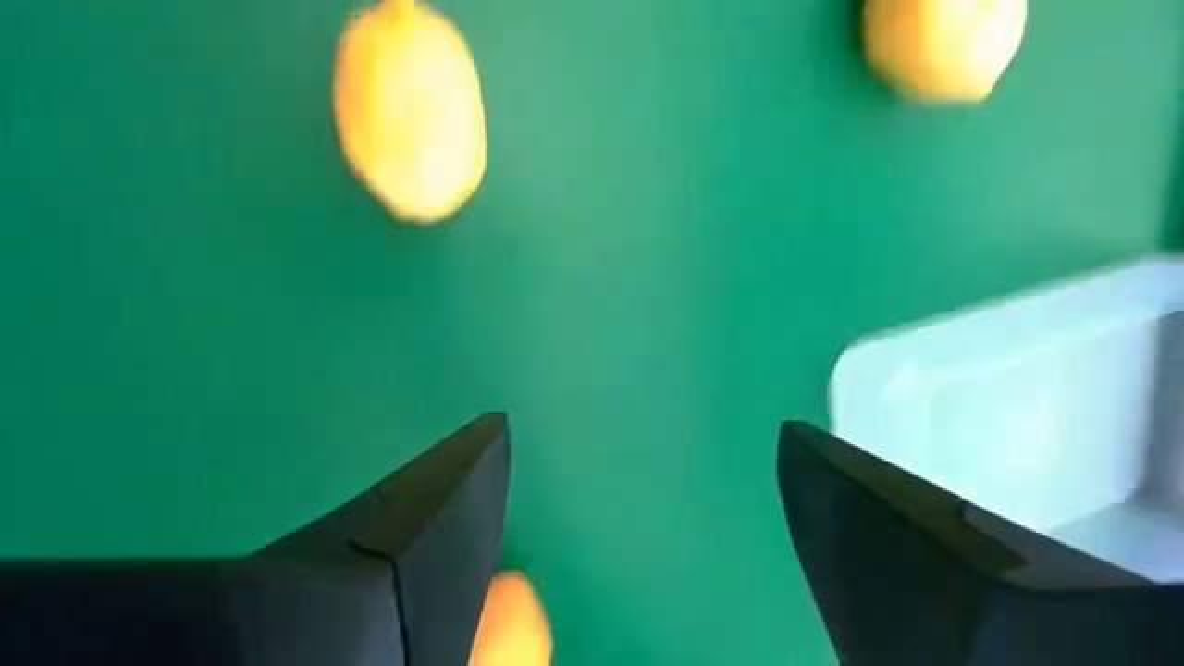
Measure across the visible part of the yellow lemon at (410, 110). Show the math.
Actual size ≈ 4.5 cm
Endpoints: (338, 123), (480, 99)
Apparent size = √((480 - 338)² + (123 - 99)²) = 144 px
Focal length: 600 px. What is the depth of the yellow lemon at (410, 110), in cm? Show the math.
Distance = focal length × actual size / apparent size = 600 × 4.5 / 144 = 18.8 cm
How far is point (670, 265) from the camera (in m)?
0.271
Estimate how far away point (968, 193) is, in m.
0.310
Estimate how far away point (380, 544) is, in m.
0.061
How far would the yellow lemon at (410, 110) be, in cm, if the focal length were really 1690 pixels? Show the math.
Distance = focal length × actual size / apparent size = 1690 × 4.5 / 144 = 52.8 cm
